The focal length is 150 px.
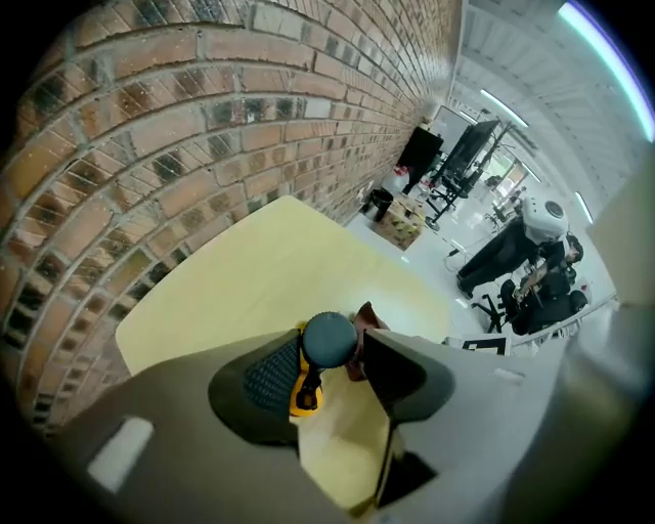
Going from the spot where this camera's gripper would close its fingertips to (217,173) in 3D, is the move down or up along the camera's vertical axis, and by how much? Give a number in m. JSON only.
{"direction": "up", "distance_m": 0.220}

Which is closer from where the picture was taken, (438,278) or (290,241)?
(290,241)

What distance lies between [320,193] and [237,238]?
0.467 metres

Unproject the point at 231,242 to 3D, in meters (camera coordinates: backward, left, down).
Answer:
(-0.337, 0.235, -0.036)

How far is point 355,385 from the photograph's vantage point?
22.7cm

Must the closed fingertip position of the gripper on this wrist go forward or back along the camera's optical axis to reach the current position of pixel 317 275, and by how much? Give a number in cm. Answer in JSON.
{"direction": "forward", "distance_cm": 22.9}

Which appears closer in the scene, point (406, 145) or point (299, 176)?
point (299, 176)

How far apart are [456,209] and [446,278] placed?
92.61 inches

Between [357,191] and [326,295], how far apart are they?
107.8 centimetres

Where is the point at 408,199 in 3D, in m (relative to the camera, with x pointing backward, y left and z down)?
(-1.657, -0.942, -0.690)

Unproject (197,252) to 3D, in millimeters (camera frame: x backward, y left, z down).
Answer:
(-299, 311, -11)

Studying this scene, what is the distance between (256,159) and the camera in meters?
0.304

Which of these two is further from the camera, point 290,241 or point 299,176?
point 299,176

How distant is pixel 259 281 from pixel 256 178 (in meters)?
0.254

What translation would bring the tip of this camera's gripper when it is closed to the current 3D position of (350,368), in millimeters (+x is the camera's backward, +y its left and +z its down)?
(-128, -29, 145)

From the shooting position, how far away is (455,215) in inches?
101.93

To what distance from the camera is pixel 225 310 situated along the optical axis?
0.826 ft

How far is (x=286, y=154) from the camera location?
367 millimetres

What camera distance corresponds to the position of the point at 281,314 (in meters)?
0.275

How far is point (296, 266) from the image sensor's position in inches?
13.37

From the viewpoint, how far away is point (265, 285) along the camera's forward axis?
30.0 cm

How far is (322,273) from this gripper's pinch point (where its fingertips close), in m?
0.236

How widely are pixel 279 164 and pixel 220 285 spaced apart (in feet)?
1.109

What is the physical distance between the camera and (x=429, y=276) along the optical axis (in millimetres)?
1455

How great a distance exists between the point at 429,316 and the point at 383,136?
1.102 meters

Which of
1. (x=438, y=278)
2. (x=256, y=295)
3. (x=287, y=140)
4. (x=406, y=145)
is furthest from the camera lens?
(x=406, y=145)

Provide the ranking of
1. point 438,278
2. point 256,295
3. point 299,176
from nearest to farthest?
point 256,295 < point 299,176 < point 438,278
